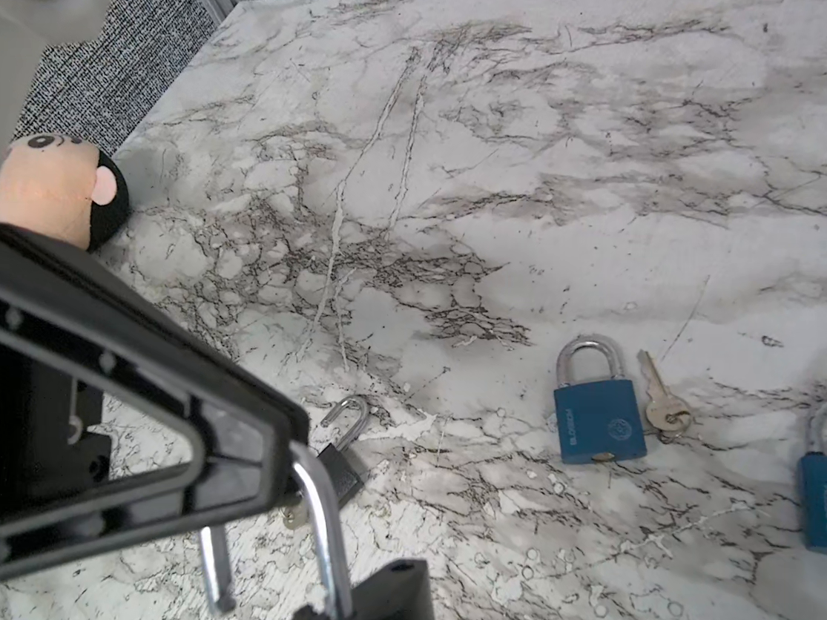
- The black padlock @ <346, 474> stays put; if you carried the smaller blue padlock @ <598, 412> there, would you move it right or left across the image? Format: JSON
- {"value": "left"}
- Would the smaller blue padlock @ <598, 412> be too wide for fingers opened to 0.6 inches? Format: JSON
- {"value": true}
